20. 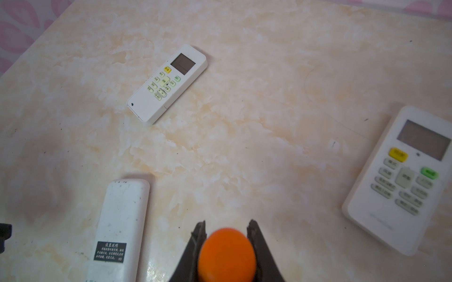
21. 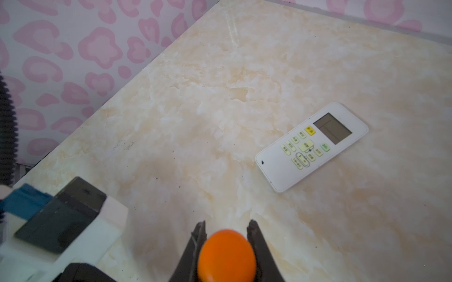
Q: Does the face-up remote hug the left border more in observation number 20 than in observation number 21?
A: yes
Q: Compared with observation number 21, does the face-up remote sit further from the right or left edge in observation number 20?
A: right
